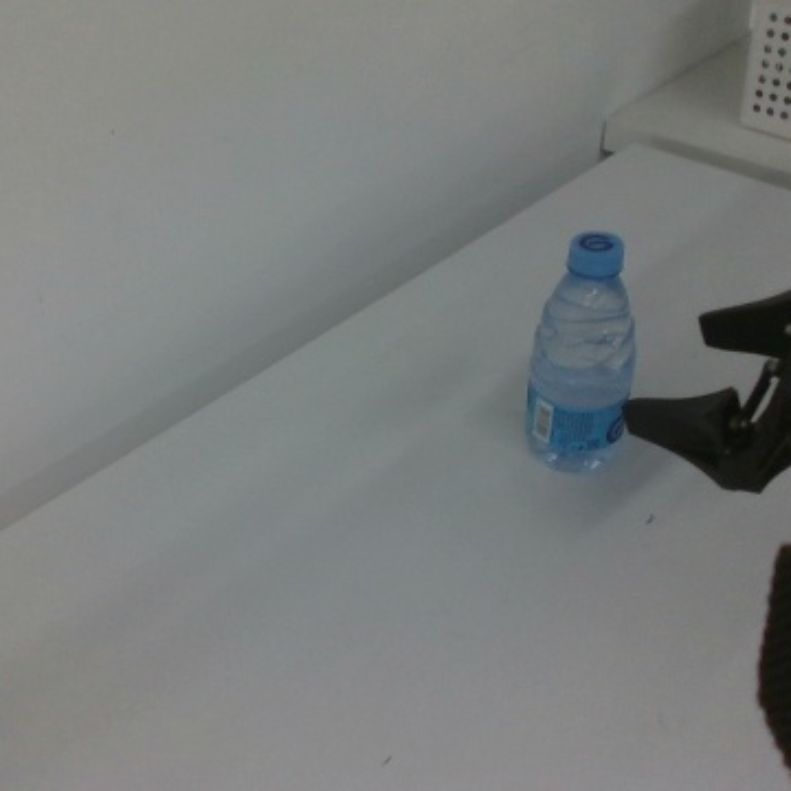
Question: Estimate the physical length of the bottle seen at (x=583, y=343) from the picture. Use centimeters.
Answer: about 15.6 cm

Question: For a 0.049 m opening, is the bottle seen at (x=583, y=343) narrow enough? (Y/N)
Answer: N

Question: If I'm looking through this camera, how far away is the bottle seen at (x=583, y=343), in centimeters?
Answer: about 60.8 cm

